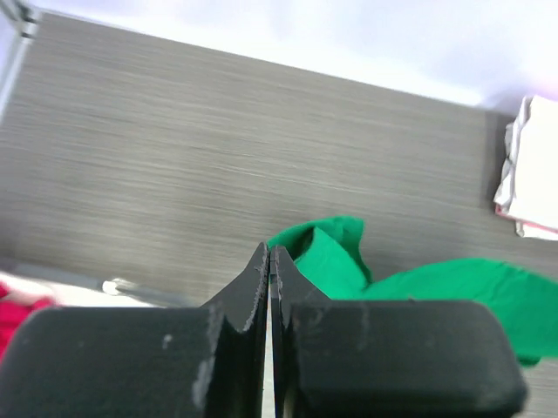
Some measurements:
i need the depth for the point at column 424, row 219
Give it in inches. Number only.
22.7
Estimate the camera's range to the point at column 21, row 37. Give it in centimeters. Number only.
55.2
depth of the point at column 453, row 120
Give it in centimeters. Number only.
63.0
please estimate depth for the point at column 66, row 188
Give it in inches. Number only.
19.9
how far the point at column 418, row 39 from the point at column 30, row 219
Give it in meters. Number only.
0.637
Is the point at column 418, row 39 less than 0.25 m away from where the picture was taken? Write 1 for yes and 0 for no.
0
